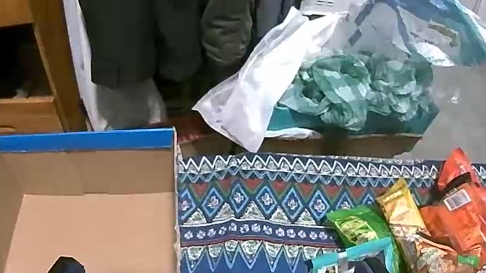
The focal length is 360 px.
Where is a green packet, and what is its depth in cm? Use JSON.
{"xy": [360, 224], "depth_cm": 38.5}
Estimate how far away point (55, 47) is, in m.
0.73
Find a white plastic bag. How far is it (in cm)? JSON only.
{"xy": [237, 108], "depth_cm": 58.6}
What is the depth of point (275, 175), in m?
0.45
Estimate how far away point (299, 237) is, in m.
0.41
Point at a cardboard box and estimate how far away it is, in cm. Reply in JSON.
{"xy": [90, 198], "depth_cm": 44.2}
